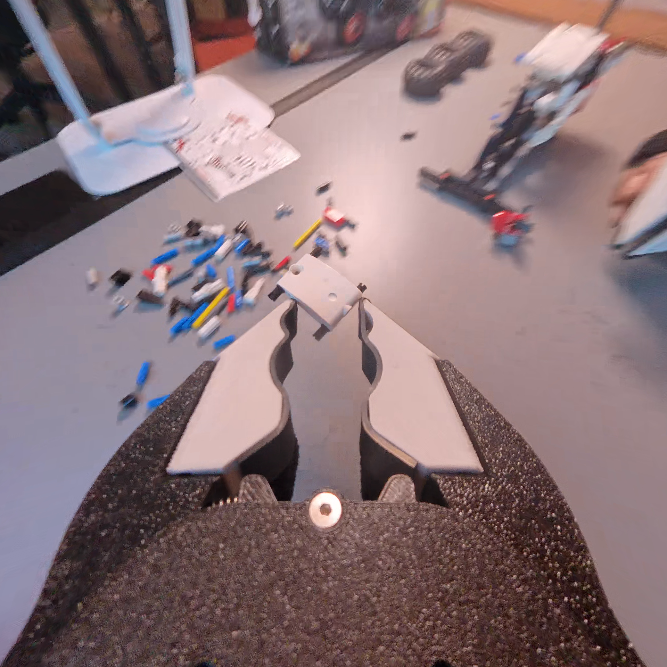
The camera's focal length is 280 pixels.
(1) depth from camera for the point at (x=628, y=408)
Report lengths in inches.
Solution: roughly 7.2 inches
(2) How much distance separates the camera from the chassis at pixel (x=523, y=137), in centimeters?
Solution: roughly 26.6 centimeters
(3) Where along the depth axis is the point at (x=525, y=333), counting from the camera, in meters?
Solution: roughly 0.211 meters
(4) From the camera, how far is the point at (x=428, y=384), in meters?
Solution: roughly 0.086 meters
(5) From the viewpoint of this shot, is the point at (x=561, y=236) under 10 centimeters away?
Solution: no
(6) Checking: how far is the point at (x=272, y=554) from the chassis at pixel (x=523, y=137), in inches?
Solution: roughly 14.4 inches
